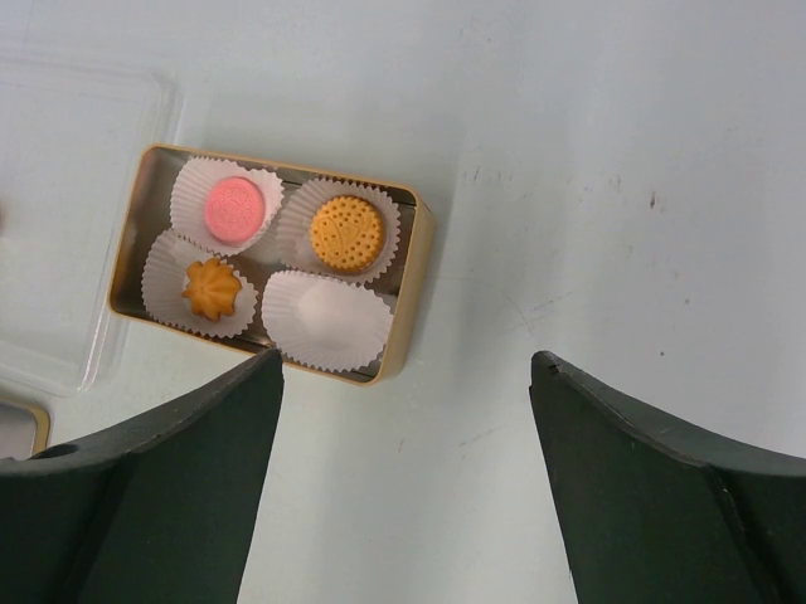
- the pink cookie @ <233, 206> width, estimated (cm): 4.4
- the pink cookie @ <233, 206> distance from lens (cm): 33.7
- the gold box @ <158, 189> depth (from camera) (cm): 32.6
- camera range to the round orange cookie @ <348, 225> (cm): 31.3
